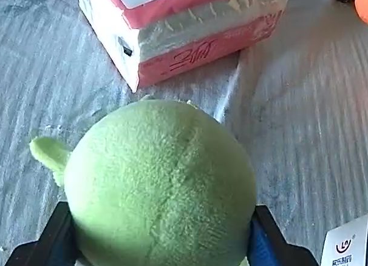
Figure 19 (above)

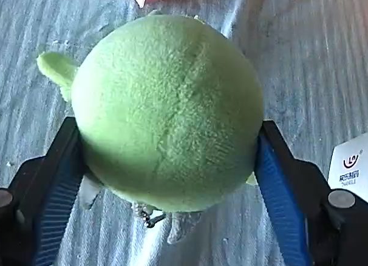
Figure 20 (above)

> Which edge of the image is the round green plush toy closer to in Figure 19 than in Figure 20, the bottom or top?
bottom
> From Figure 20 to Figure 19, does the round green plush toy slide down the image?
yes
